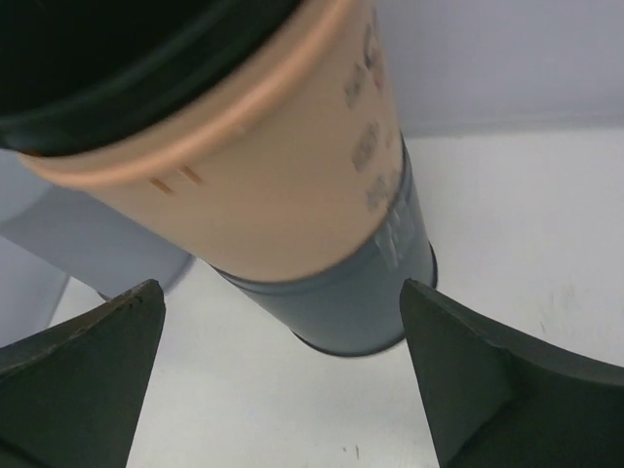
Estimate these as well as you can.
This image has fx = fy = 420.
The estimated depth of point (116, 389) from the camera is 104 mm.
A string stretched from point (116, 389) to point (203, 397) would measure 541 mm.
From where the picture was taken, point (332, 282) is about 343 mm away.
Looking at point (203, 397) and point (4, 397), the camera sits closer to point (4, 397).
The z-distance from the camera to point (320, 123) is 202 mm.
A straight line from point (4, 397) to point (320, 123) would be 169 mm long.
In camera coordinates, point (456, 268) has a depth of 568 mm.
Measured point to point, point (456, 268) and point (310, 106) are 438 mm apart.
